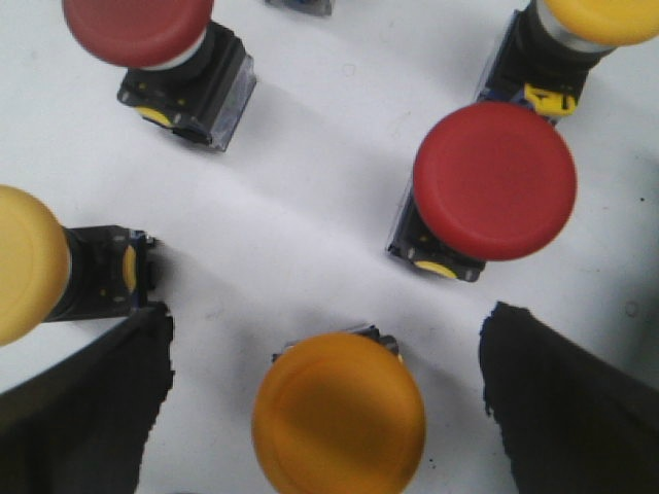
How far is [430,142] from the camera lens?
12.2 centimetres

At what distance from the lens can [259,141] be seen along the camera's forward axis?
198 mm

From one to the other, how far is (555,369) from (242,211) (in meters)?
0.13

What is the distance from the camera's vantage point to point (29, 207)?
4.66 inches

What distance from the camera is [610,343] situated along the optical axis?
0.609 ft

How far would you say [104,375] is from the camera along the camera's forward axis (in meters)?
0.08

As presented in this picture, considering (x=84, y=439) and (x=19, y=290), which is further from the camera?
(x=19, y=290)

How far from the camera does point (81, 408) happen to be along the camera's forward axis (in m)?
0.08

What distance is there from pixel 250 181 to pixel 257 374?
0.236 feet

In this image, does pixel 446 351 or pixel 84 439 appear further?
pixel 446 351

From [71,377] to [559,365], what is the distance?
79 millimetres

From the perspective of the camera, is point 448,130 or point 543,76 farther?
point 543,76

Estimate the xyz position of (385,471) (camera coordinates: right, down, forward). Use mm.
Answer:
(12, 52, 107)

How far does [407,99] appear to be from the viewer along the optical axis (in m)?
0.20

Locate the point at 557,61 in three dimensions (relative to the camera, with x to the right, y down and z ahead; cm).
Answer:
(6.7, -4.8, 15.1)

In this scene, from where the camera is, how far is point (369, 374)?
4.37 inches

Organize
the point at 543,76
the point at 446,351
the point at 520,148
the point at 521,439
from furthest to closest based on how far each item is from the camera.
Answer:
the point at 446,351, the point at 543,76, the point at 520,148, the point at 521,439

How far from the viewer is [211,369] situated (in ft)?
0.60

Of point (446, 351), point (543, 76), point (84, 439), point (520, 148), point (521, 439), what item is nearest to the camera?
point (84, 439)

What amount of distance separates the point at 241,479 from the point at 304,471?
0.08m

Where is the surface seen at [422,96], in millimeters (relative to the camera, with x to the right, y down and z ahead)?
(37, -51, 201)

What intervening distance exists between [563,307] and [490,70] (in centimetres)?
9.0

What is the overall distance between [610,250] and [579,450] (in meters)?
0.13
